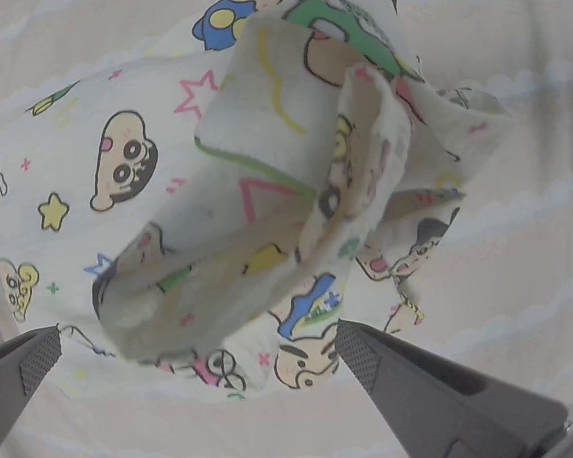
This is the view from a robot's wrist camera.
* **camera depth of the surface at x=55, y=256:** 129 millimeters
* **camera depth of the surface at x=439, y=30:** 167 millimeters
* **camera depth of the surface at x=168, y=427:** 191 millimeters
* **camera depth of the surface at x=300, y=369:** 161 millimeters
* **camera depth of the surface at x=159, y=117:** 122 millimeters
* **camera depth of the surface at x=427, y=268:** 185 millimeters
